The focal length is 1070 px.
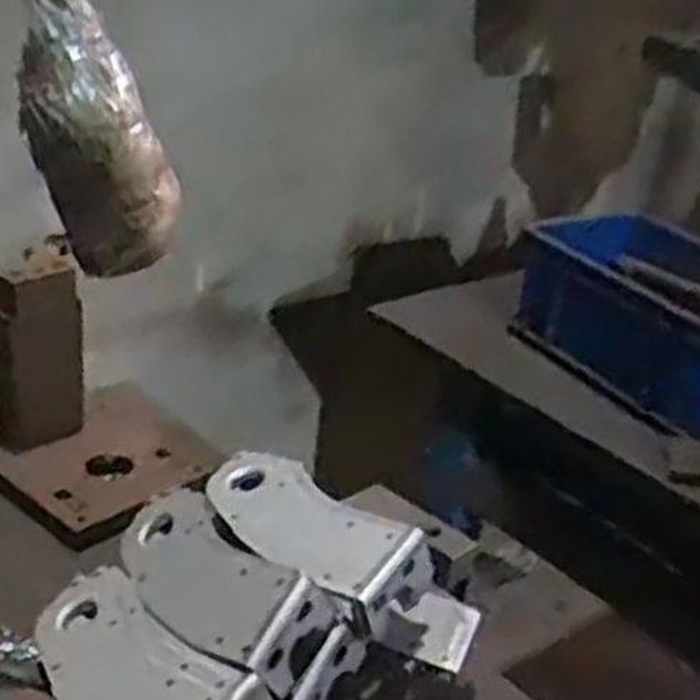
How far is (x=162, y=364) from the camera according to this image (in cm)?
156.1

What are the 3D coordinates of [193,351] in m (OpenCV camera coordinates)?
(-0.228, 0.002, 1.563)

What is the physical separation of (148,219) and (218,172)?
131.7cm

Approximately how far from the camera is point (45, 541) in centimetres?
81.1

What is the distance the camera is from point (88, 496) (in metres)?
0.85

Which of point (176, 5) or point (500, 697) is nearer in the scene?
point (500, 697)

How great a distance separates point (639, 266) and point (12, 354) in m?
0.72

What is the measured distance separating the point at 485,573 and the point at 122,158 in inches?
70.42

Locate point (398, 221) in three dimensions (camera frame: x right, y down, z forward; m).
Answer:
(0.077, -0.205, 1.739)

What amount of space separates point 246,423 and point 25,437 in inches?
28.90

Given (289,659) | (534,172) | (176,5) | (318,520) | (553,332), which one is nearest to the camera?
(289,659)

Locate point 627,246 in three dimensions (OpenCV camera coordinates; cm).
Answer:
(32.5, -12.0, 128.5)

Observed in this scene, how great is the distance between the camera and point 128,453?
92.1 centimetres

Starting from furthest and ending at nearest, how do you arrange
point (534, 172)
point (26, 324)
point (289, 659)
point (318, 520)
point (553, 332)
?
point (534, 172) > point (553, 332) > point (26, 324) > point (318, 520) > point (289, 659)

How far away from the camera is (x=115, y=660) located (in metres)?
0.61

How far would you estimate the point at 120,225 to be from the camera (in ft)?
1.25

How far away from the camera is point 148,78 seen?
1.62m

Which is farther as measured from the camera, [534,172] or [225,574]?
[534,172]

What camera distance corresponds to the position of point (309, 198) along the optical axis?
167.3cm

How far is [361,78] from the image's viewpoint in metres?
1.62

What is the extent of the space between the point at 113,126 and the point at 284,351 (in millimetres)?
1350

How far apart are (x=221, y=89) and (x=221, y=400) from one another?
454 millimetres

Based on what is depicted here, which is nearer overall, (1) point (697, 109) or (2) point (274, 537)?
(2) point (274, 537)
